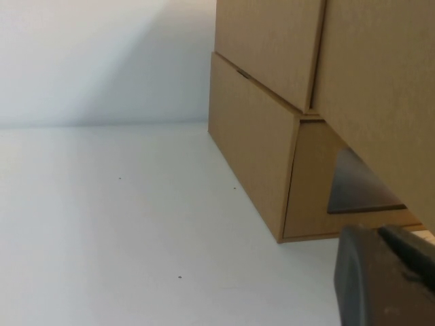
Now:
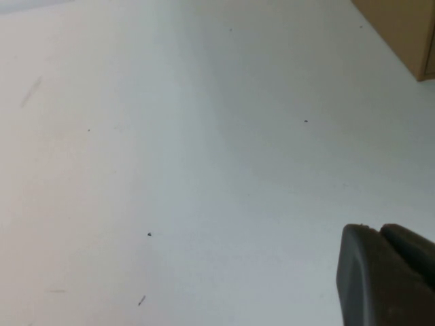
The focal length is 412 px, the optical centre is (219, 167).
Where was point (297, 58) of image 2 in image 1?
[177, 213]
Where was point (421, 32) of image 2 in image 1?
[278, 204]
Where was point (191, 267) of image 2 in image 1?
out of view
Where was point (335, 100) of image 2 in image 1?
[208, 257]
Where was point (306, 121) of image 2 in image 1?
[180, 277]
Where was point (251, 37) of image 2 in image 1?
[138, 188]
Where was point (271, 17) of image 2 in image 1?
[158, 171]
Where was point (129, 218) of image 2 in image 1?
out of view
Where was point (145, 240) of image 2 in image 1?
out of view
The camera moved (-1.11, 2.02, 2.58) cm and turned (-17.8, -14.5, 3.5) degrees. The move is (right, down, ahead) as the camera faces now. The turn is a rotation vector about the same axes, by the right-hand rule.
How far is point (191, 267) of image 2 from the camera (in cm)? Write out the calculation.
In image 1: out of view, so can't triangulate
Depth by eye ≈ 27.3 cm
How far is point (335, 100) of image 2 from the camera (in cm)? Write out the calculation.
In image 1: (208, 257)
Lens distortion: small
Without the rotation = (208, 257) rotated by (17.8, 14.5, -3.5) degrees = (316, 125)
Disparity in y = 125 - 100 = 25 px
Pixels from centre = 125 - 167 = -42 px
Depth = (focal length · move down - pixels from centre · move ahead) / disparity = (412 · 2.02 - (-42) · 2.58) / 25 = (832.24 - (-108.36)) / 25 = 940.6 / 25 = 37.6 cm
